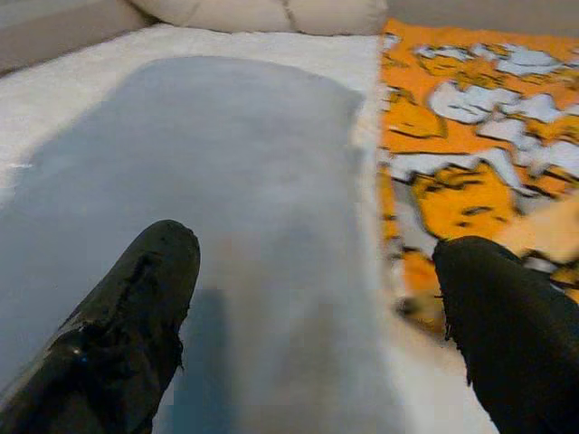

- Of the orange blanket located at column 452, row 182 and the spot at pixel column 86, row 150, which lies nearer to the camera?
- the spot at pixel column 86, row 150
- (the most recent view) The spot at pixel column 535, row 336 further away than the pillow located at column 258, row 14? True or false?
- false
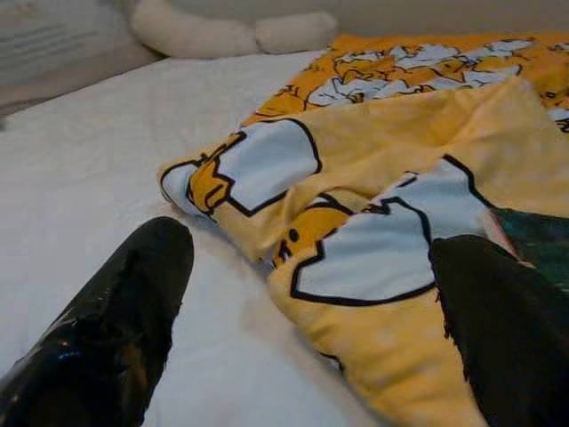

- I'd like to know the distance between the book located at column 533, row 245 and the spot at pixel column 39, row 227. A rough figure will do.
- 53 centimetres
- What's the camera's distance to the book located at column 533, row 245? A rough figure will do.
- 25 centimetres
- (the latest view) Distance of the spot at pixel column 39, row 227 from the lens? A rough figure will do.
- 47 centimetres
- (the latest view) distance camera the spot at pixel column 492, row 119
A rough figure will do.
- 32 centimetres
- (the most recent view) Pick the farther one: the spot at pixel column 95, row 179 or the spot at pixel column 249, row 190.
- the spot at pixel column 95, row 179
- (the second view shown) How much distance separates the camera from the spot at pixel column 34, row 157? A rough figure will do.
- 68 centimetres
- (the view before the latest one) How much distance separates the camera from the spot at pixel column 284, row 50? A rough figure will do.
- 85 centimetres
